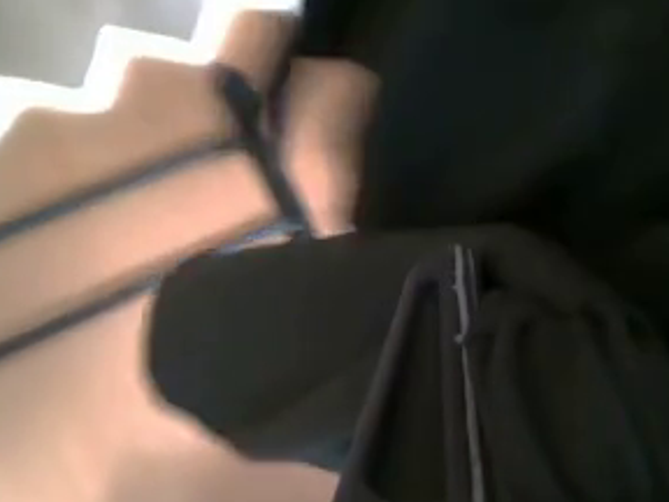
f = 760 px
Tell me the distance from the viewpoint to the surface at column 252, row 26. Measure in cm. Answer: Approximately 136.9 cm.
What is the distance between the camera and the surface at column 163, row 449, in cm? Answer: Approximately 116.1 cm.
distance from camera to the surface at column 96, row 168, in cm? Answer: Approximately 127.0 cm.
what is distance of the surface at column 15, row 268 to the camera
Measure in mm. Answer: Approximately 1209 mm.
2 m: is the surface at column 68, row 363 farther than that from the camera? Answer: No.
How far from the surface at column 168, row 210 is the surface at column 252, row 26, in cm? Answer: Approximately 36.0 cm.
